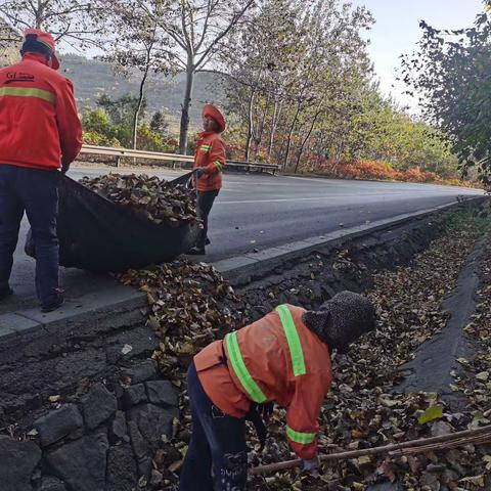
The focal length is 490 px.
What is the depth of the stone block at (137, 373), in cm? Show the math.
Edges: (122, 374), (156, 365)
True size: about 26.1 cm
Apparent size = sqrt((156 - 122)^2 + (374 - 365)^2) = 35 px
Depth = focal length * true size / apparent size = 490 * 26.1 / 35 = 365.4 cm
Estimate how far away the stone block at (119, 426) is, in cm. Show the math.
Edges: (119, 410), (125, 442)
True size: about 21.5 cm
Apparent size = sqrt((125 - 119)^2 + (442 - 410)^2) = 33 px
Depth = focal length * true size / apparent size = 490 * 21.5 / 33 = 319.2 cm
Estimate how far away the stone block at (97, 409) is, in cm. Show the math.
Edges: (114, 394), (85, 424)
True size: about 27.4 cm
Apparent size = sqrt((114 - 85)^2 + (424 - 394)^2) = 42 px
Depth = focal length * true size / apparent size = 490 * 27.4 / 42 = 319.7 cm
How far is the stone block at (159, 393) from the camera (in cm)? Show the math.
Edges: (146, 393), (176, 394)
True size: about 22.3 cm
Apparent size = sqrt((176 - 146)^2 + (394 - 393)^2) = 30 px
Depth = focal length * true size / apparent size = 490 * 22.3 / 30 = 364.2 cm
